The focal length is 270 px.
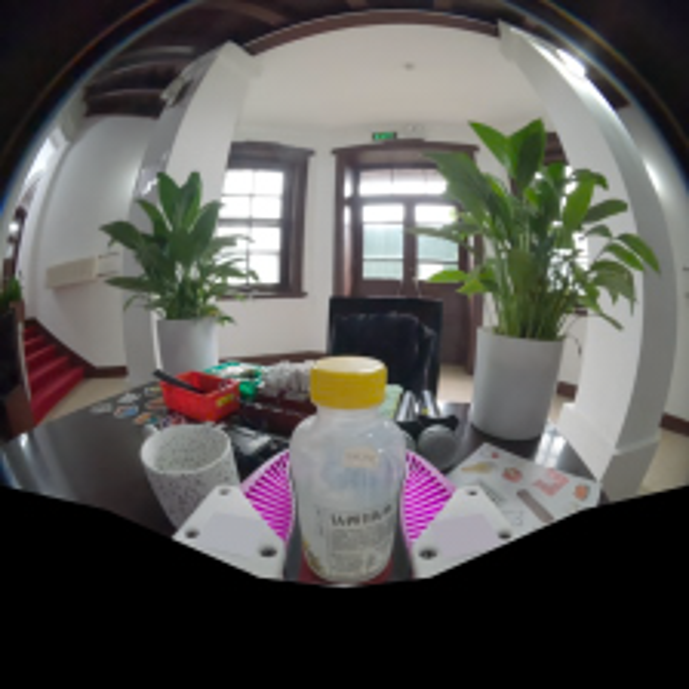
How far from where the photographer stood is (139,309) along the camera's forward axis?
3.438ft

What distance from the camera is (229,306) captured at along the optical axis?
113.56 inches

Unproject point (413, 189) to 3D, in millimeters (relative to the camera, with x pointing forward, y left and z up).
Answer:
(3075, -908, 2052)

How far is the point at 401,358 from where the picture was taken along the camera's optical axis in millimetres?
816

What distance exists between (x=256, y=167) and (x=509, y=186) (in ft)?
10.46

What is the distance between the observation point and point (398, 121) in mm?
2497

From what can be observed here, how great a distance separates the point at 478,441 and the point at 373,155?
3607 millimetres

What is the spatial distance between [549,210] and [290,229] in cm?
327.2

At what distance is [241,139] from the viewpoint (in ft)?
8.33

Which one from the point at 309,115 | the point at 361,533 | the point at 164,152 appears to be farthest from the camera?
the point at 309,115

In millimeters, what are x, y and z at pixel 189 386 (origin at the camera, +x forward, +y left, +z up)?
(427, 284, -77)

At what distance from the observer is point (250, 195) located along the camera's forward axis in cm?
291.2

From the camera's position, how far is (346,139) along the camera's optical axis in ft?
9.26

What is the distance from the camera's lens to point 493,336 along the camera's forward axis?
351 millimetres

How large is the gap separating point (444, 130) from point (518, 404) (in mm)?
3631

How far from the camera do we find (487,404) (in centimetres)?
37.0

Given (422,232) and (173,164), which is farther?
(173,164)

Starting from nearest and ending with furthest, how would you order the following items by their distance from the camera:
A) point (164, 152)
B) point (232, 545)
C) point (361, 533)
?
1. point (232, 545)
2. point (361, 533)
3. point (164, 152)

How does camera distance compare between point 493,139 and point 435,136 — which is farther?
point 435,136

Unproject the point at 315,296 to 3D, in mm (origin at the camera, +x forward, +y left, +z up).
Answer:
(3332, 377, 586)

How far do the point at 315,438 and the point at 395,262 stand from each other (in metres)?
3.44

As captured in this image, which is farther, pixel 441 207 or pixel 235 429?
pixel 441 207

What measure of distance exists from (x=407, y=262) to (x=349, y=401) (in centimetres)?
341.3
